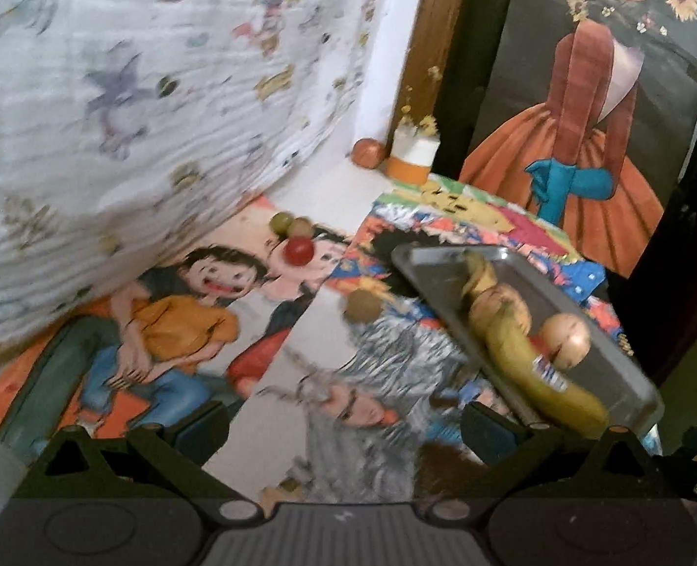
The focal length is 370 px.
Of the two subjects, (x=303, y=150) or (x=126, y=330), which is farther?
(x=303, y=150)

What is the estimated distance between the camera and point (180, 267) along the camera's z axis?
291 millimetres

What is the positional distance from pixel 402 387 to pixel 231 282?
164 mm

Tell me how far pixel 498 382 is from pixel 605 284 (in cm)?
35.3

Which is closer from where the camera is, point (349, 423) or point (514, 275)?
point (349, 423)

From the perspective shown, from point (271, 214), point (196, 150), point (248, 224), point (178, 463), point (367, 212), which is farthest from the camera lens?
point (367, 212)

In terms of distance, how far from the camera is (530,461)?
7.0 centimetres

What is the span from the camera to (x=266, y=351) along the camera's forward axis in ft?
0.78

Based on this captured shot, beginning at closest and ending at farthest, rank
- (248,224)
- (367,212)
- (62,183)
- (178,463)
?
(178,463) → (62,183) → (248,224) → (367,212)

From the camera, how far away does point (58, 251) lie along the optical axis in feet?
0.52

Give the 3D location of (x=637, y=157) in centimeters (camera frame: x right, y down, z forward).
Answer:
(76.1, -35.6, 69.3)

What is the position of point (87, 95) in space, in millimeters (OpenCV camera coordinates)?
(-139, -106, 139)

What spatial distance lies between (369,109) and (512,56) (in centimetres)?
41.9

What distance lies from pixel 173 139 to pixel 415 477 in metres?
0.27

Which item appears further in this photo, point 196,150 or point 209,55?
point 196,150

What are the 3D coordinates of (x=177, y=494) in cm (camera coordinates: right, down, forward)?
(-3.6, 4.3, 6.0)

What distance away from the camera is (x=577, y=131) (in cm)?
73.7

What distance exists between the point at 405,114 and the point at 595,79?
53.8 centimetres

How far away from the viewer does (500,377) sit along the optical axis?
0.822ft

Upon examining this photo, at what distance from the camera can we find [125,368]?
0.19 metres

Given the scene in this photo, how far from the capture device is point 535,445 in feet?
0.25

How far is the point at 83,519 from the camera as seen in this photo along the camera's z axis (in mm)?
42

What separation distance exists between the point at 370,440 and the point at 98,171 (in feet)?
0.74
